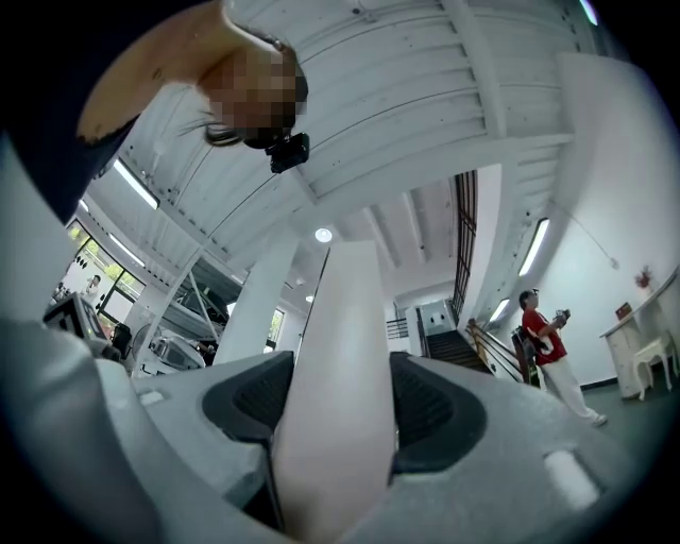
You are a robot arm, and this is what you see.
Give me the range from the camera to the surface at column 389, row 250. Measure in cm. 711.3 centimetres
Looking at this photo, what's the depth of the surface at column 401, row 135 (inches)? 45.6 inches
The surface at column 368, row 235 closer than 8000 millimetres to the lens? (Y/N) Y
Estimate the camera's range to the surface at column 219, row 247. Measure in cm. 242.9 centimetres
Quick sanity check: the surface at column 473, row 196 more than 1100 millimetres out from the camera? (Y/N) Y
